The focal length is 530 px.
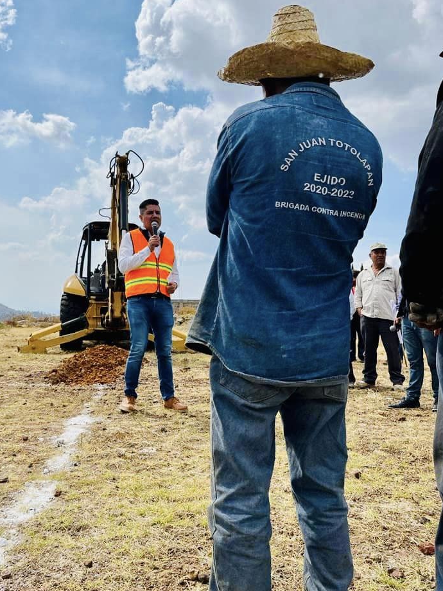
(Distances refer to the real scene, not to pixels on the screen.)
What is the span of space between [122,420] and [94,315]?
6.39m

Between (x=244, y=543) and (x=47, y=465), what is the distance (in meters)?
2.56

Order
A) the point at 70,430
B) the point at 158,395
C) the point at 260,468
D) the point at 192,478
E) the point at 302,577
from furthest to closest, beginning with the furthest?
the point at 158,395, the point at 70,430, the point at 192,478, the point at 302,577, the point at 260,468

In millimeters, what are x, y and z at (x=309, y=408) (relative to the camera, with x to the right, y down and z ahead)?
(303, 387, 1813)

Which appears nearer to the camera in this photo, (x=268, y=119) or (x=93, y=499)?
(x=268, y=119)

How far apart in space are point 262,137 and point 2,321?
962 inches

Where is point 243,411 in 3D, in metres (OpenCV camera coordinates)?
(0.07, 0.38, 1.72)

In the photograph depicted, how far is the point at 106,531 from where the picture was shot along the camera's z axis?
2744mm

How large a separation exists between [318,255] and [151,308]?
3.74 meters

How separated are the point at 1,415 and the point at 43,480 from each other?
218 cm

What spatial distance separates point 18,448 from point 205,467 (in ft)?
5.21

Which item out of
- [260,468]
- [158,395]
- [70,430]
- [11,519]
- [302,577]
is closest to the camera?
[260,468]

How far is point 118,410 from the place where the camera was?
5638 millimetres

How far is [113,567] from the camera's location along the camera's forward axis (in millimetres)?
2408

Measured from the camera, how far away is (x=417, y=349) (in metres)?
6.29

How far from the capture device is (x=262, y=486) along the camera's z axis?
5.66ft

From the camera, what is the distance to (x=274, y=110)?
1.75 meters

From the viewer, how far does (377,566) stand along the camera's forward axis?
2.47 m

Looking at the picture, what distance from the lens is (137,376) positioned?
540cm

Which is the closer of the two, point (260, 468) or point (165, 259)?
point (260, 468)

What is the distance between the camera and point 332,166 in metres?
1.76

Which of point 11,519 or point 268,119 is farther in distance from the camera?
point 11,519

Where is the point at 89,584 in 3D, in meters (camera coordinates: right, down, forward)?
(-0.57, 1.25, 2.28)
